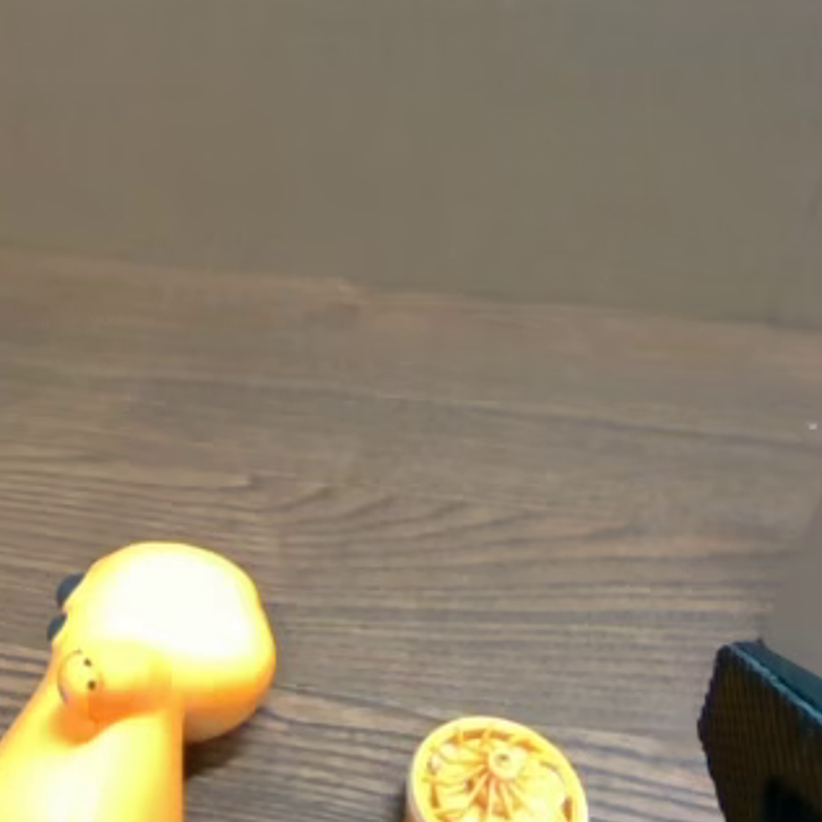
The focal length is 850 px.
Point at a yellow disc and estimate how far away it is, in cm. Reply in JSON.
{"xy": [490, 776], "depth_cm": 24.8}
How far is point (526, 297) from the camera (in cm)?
60.5
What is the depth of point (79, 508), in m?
0.386
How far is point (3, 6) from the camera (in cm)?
55.8
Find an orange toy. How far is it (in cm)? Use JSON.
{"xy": [159, 667], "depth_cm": 23.1}
